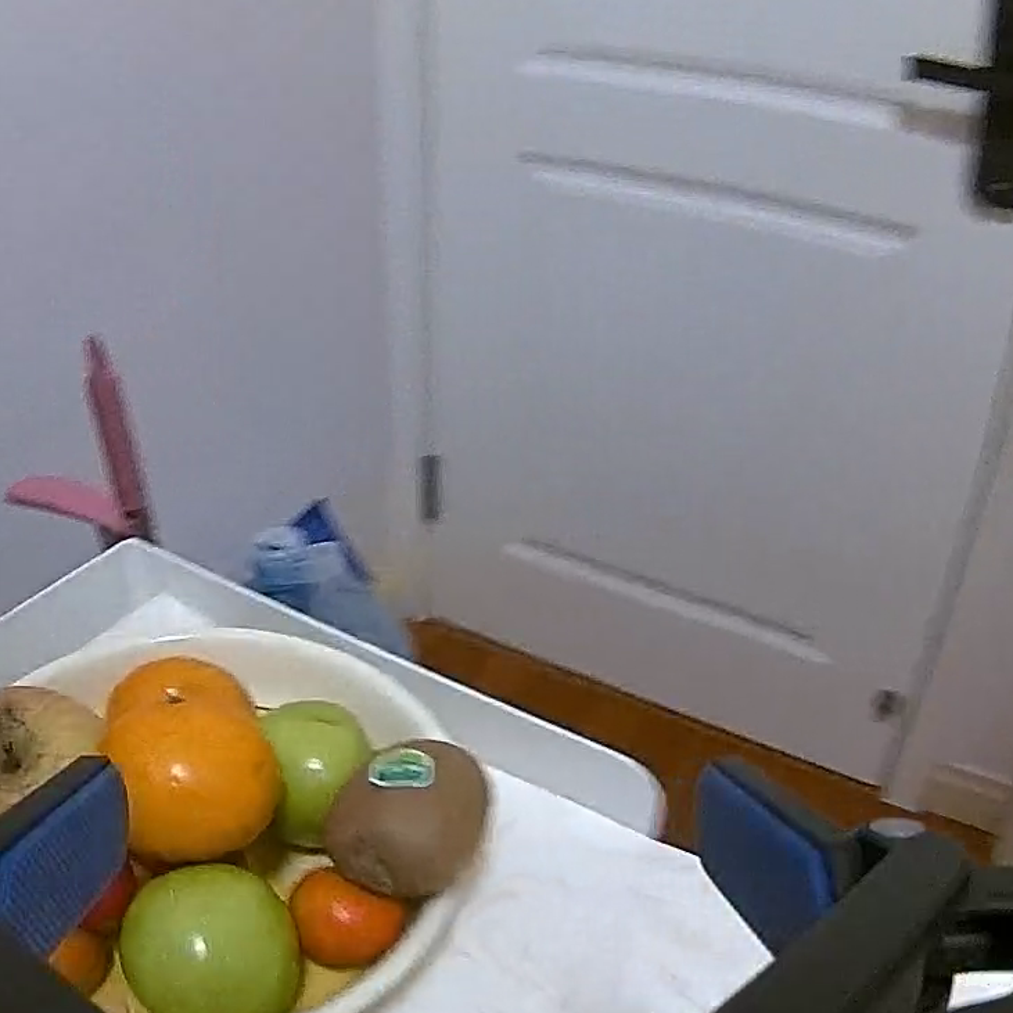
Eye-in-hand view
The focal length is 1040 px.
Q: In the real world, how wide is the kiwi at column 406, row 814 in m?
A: roughly 0.045 m
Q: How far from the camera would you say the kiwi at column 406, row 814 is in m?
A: roughly 0.296 m
